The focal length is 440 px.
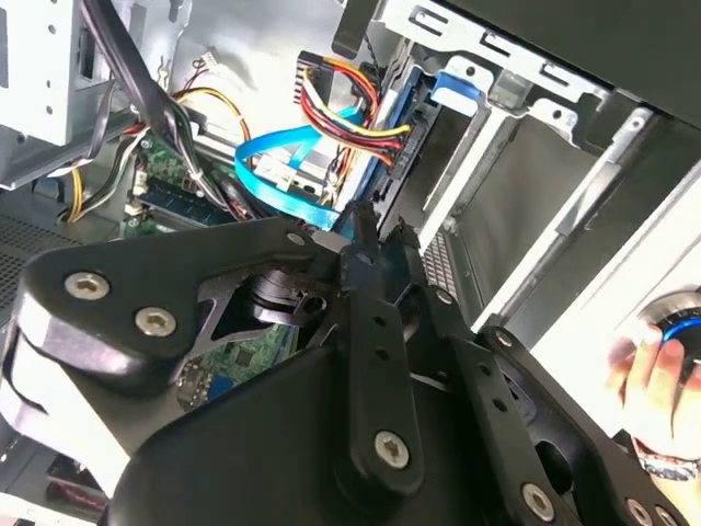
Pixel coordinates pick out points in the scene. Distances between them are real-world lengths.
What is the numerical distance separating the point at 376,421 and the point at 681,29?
0.481 feet

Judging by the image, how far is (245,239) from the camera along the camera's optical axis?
0.329 feet

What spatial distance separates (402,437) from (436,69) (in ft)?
0.434

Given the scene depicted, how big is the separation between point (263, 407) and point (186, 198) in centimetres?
29.9

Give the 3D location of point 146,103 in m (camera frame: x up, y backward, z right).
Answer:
(0.075, -0.206, -0.096)

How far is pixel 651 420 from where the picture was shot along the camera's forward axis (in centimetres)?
36.6

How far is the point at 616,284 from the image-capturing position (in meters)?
0.375

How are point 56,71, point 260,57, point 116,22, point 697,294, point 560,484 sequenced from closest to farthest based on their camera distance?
point 560,484 → point 56,71 → point 116,22 → point 260,57 → point 697,294

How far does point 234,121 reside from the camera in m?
0.321

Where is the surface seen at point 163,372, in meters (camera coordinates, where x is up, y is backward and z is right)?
(-0.017, -0.066, -0.028)

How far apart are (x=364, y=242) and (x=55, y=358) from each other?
3.22 inches

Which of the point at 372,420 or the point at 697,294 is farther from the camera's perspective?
the point at 697,294

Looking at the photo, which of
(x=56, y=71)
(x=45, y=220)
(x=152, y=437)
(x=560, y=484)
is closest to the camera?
(x=152, y=437)

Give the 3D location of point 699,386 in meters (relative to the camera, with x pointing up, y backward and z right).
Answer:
(-0.098, -0.335, 0.274)

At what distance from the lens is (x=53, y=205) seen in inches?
14.17

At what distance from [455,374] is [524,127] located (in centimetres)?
24.3

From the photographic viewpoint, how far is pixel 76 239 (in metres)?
0.339

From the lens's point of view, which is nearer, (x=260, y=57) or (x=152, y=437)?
(x=152, y=437)

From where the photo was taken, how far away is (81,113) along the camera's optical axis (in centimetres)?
23.8

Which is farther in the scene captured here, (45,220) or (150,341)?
(45,220)

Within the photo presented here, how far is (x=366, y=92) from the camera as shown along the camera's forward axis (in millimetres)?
216

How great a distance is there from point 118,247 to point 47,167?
184 millimetres

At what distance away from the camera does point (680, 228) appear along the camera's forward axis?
0.345 m
